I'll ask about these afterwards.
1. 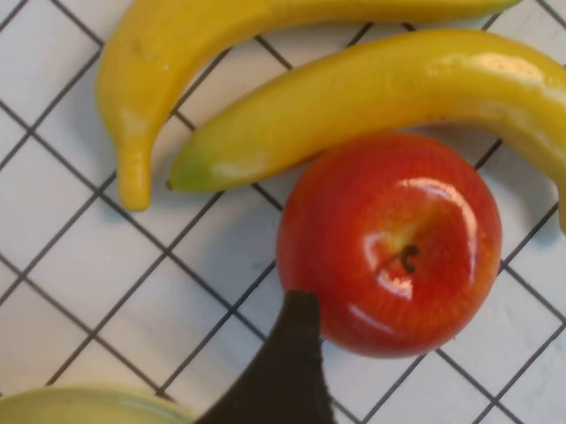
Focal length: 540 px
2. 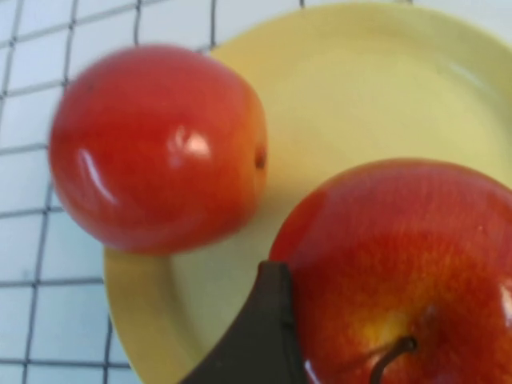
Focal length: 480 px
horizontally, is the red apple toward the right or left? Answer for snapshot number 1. right
